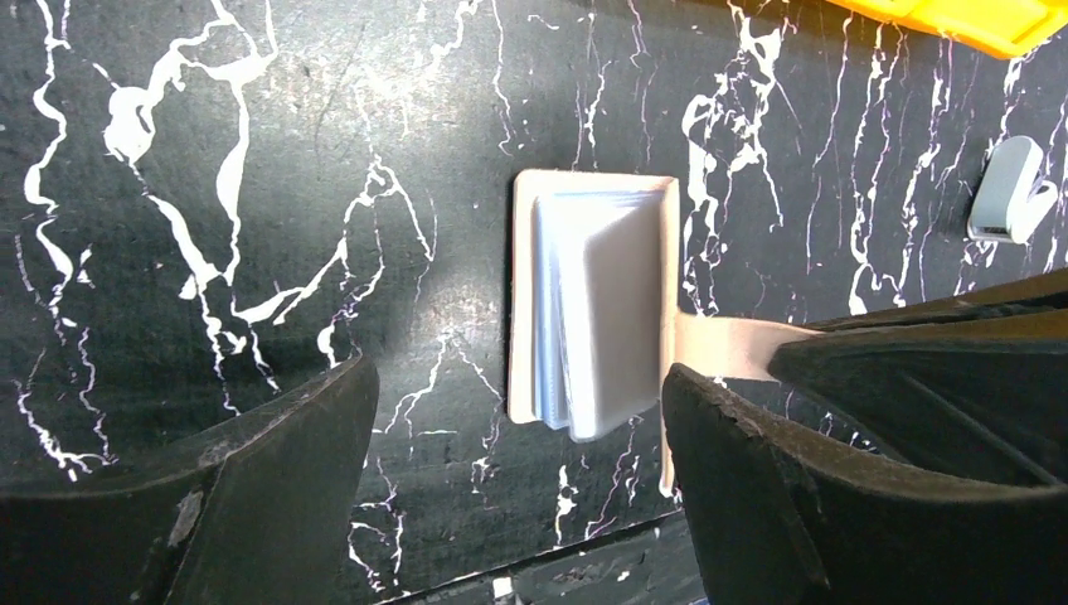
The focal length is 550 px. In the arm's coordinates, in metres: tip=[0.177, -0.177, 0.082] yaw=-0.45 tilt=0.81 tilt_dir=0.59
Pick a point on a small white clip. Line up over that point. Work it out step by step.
Small white clip: pixel (1018, 195)
Going straight down, the gripper lands at: (432, 321)
Error right in the image ≈ 0.397 m
Error up in the image ≈ 0.050 m
Image right, in the arm's axes = (cos(yaw), sin(yaw)) = (cos(-0.45), sin(-0.45)) = (0.900, -0.435)
Image up, in the arm's axes = (-sin(yaw), cos(yaw)) = (0.435, 0.900)
Move = error right × image right + error up × image up = 0.397 × (0.900, -0.435) + 0.050 × (0.435, 0.900) = (0.379, -0.128) m
New position = tip + move = (0.177, -0.177) + (0.379, -0.128) = (0.556, -0.305) m
Length of the move = √(0.379² + (-0.128)²) = 0.400 m
Already lined up (within 0.02 m)? 0.400 ≥ 0.02, so no
